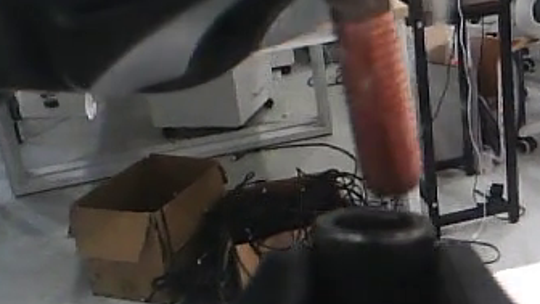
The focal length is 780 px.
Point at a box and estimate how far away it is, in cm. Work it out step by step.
Position in the image: (140, 217)
Edge pixels: (92, 289), (173, 156)
Size in pixels = sqrt((173 - 92)**2 + (289 - 156)**2) = 156 px
Actual size ~ 42.9 cm
Distance from the camera = focal length * actual size / size in pixels = 780 * 42.9 / 156 = 214.5 cm
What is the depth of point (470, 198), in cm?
244.2
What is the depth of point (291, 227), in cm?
200.5
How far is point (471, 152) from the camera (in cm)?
263.6
